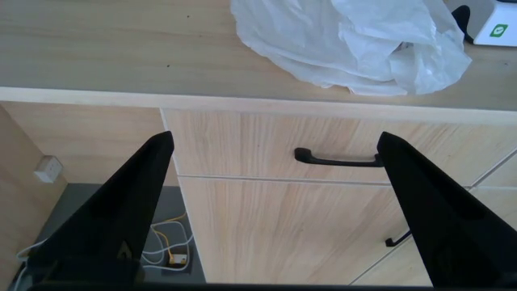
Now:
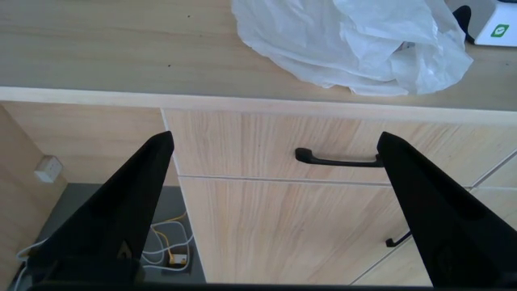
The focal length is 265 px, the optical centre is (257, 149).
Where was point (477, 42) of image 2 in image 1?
[475, 42]
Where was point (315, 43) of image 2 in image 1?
[314, 43]
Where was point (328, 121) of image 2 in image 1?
[327, 121]
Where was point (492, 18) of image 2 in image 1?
[491, 18]
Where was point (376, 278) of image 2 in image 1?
[376, 278]
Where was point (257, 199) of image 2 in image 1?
[256, 199]
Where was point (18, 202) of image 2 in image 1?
[17, 202]
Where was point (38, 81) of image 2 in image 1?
[37, 81]
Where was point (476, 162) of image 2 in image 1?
[475, 161]
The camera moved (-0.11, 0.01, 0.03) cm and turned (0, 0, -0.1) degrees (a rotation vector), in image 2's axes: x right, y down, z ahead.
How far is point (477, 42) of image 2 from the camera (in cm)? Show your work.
Same point in image 1: (475, 42)
Lens distortion: small
Without the rotation = (475, 42) rotated by (0, 0, 0.1) degrees = (475, 42)
Parallax in x = 475 - 477 = -2 px, too small to triangulate
Estimated depth ≈ 38.1 cm
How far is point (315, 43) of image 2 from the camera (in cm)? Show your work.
Same point in image 1: (314, 43)
Lens distortion: small
Without the rotation = (314, 43) rotated by (0, 0, 0.1) degrees = (314, 43)
Parallax in x = 314 - 315 = -1 px, too small to triangulate
Estimated depth ≈ 27.2 cm
